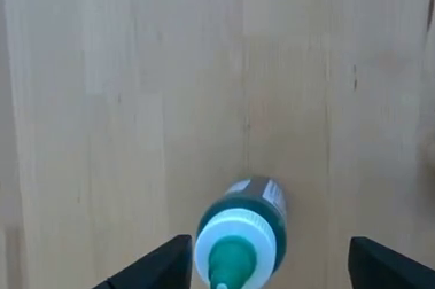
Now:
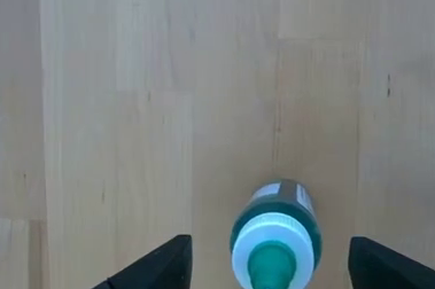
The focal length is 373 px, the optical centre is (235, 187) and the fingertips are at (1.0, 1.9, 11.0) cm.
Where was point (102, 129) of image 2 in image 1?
[74, 133]
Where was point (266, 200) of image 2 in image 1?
[231, 196]
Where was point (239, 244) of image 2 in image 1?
[201, 240]
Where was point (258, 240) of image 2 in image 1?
[219, 235]
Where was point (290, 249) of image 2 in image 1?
[250, 243]
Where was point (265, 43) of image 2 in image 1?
[230, 40]
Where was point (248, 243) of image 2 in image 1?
[209, 239]
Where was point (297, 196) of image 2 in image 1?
[265, 192]
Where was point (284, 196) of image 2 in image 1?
[249, 192]
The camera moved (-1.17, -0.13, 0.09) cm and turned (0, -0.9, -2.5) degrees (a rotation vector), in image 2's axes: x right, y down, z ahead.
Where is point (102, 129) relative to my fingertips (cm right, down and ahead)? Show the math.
In image 1: (74, 133)
Lens distortion: small
With the camera's turn undone = (74, 133) rotated by (0, 0.9, 2.5) degrees = (83, 127)
Shift in x = 83 - 102 = -19 px
Pixels from centre = 83 - 235 = -152 px
Depth = (focal length · move right - pixels from centre · move ahead) / shift = (373 · (-1.17) - (-152) · 0.09) / (-19) = (-436.41 - (-13.68)) / (-19) = -422.73 / (-19) = 22.2 cm
Right of the camera = (x - centre x) · depth / focal length = (102 - 235) · 22.2 / 373 = -7.9 cm
Down from the camera = (y - centre y) · depth / focal length = (129 - 187) · 22.2 / 373 = -3.5 cm
From the fingertips = (right, down, depth) - fingertips = (-7.9, -3.5, 22.2) - (1.0, 1.9, 11.0) = (-8.9, -5.4, 11.2) cm
Between the fingers? no
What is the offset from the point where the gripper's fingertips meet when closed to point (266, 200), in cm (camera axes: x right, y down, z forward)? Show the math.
In image 1: (231, 196)
Lens distortion: small
With the camera's turn undone = (231, 196) rotated by (0, 0.9, 2.5) degrees = (236, 196)
Shift in x = 236 - 266 = -30 px
Pixels from centre = 236 - 235 = 1 px
Depth = (focal length · move right - pixels from centre · move ahead) / shift = (373 · (-1.17) - 1 · 0.09) / (-30) = (-436.41 - 0.09) / (-30) = -436.5 / (-30) = 14.6 cm
Right of the camera = (x - centre x) · depth / focal length = (266 - 235) · 14.6 / 373 = 1.2 cm
Down from the camera = (y - centre y) · depth / focal length = (200 - 187) · 14.6 / 373 = 0.5 cm
From the fingertips = (right, down, depth) - fingertips = (1.2, 0.5, 14.6) - (1.0, 1.9, 11.0) = (0.2, -1.4, 3.6) cm
Between the fingers? no
